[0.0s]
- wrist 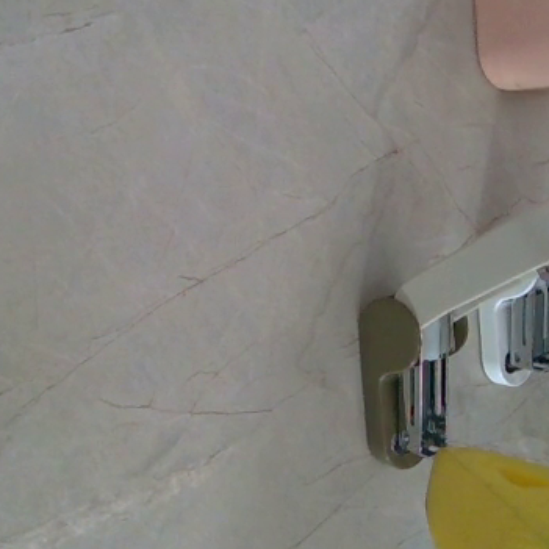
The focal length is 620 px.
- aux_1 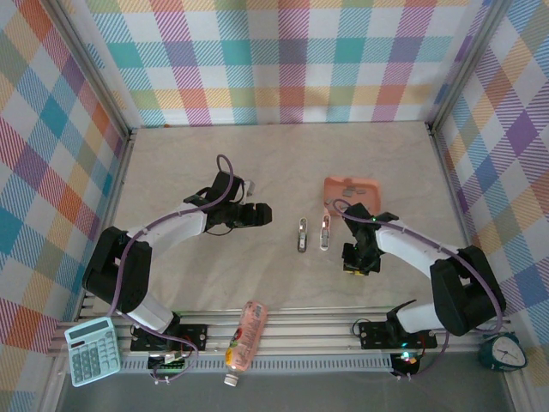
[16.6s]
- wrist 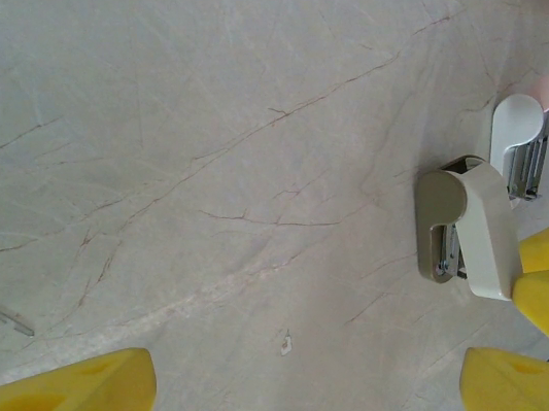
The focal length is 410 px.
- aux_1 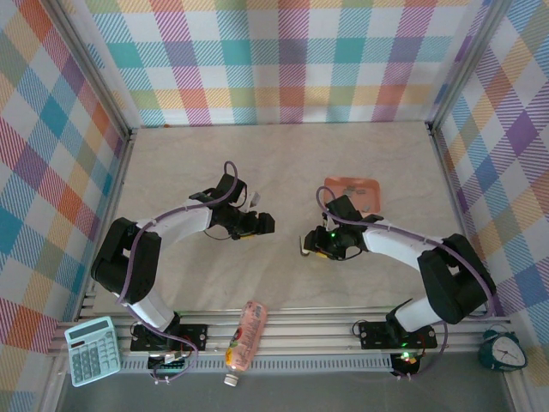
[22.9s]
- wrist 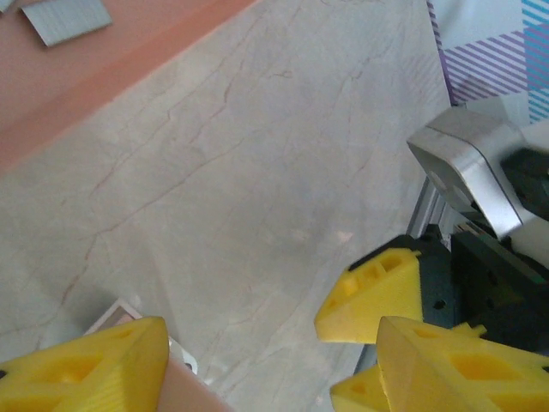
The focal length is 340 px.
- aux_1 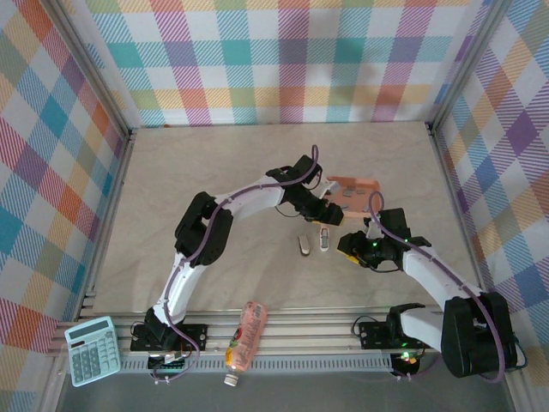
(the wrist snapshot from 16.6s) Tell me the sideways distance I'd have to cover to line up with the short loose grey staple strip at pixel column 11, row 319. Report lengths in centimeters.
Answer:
left: 7.9 centimetres
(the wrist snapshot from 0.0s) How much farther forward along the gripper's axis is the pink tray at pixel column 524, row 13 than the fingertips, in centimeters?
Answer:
17.6 centimetres
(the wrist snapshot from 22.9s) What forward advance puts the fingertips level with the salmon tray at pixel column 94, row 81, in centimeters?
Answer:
6.8 centimetres
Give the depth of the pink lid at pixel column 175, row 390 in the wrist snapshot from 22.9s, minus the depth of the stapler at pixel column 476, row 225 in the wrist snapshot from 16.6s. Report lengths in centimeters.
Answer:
-8.7 centimetres
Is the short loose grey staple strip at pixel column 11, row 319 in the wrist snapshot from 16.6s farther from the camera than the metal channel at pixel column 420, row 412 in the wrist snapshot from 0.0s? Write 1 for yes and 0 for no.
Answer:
0
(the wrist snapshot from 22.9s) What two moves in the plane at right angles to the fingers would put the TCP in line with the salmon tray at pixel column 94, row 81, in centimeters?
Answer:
left: 6.8 centimetres / up: 5.9 centimetres
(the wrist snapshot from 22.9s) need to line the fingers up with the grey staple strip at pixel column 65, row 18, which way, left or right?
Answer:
left
